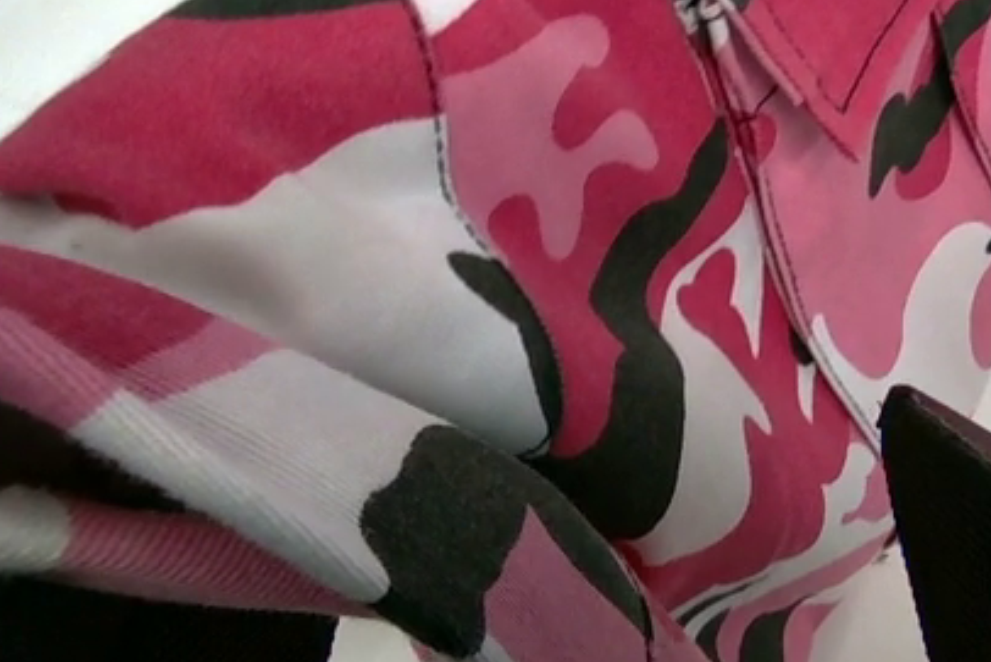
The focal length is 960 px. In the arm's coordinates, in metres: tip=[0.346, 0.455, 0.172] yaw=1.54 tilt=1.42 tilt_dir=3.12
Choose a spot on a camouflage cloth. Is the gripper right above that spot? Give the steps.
Camouflage cloth: at (652, 321)
Spot straight below the gripper: (631, 412)
Offset right in the image ≈ 0.003 m
Offset up in the image ≈ 0.021 m
Image right, in the arm's axes = (cos(yaw), sin(yaw)) = (cos(1.54), sin(1.54)) = (0.031, 1.000)
Image up, in the arm's axes = (-sin(yaw), cos(yaw)) = (-1.000, 0.031)
Move = offset right · image right + offset up · image up = 0.003 · (0.031, 1.000) + 0.021 · (-1.000, 0.031) = (-0.021, 0.004) m
Target = tip + move = (0.346, 0.455) + (-0.021, 0.004) = (0.325, 0.459) m
Length of the move = √((-0.021)² + 0.004²) = 0.021 m
Lined up (within 0.02 m)? 0.021 ≥ 0.02, so no
